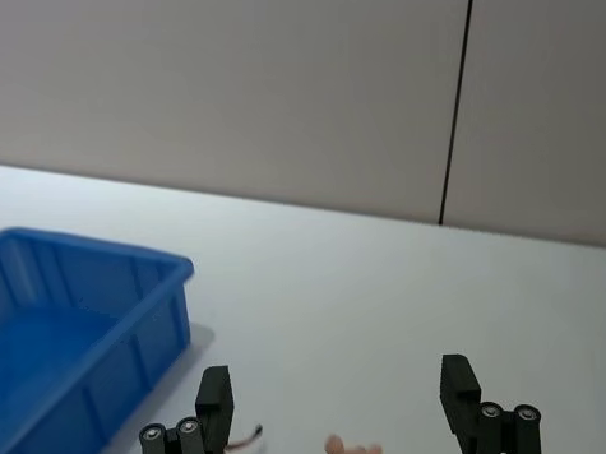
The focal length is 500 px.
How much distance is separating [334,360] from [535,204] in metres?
0.286

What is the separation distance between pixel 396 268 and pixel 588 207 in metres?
0.208

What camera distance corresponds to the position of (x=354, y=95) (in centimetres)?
53.3

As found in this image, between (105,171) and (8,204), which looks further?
(105,171)

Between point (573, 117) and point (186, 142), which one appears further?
point (186, 142)

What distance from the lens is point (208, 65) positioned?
22.51 inches

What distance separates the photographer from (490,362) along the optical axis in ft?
1.222

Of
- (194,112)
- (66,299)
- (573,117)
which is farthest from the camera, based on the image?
(194,112)

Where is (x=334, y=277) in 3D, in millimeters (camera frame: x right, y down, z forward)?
(31, 48, 478)

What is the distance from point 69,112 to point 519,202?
554 mm

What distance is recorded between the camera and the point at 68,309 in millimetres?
433

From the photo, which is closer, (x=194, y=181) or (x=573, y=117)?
(x=573, y=117)

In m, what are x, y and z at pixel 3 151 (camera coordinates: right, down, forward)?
(-0.419, -0.106, 0.718)

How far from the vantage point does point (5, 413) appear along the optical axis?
33.7 cm

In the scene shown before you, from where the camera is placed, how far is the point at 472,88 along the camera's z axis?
0.488 meters

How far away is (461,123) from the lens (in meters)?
0.507

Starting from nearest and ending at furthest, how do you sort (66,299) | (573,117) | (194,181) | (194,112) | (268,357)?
(268,357)
(66,299)
(573,117)
(194,112)
(194,181)

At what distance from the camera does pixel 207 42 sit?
1.841 feet

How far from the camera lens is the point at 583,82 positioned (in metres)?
0.450

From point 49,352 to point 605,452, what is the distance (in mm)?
398

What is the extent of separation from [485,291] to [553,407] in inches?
5.28

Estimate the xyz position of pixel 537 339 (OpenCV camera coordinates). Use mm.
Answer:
(188, 91, 392)

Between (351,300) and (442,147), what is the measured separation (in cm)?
19.7
